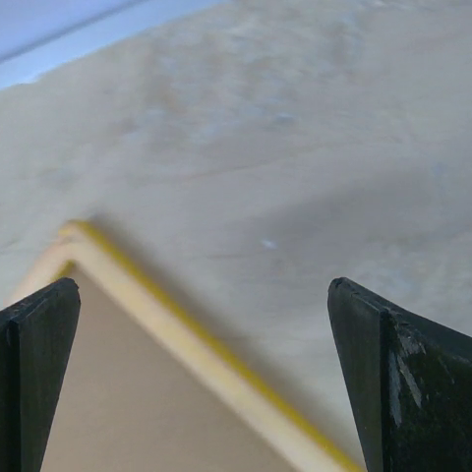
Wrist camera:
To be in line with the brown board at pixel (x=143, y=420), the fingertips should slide 34 mm left.
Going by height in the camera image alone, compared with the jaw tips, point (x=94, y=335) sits lower.
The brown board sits 236 mm from the camera.
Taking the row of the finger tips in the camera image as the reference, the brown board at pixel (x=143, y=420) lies below it.
